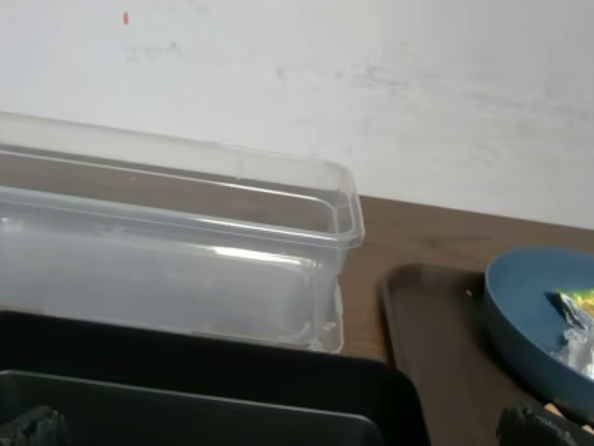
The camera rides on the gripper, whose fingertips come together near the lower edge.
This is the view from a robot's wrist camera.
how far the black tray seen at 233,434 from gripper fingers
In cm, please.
20.5 cm

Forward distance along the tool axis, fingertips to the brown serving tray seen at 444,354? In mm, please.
233 mm

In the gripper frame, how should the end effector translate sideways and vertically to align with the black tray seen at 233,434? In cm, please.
2.7 cm left, then 14.7 cm down

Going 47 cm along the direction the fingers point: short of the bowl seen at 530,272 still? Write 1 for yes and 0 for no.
0

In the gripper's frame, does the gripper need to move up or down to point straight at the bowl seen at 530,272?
Down

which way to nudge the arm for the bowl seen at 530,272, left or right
Right

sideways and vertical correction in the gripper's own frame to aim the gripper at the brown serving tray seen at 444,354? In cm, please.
12.8 cm right, then 15.9 cm down

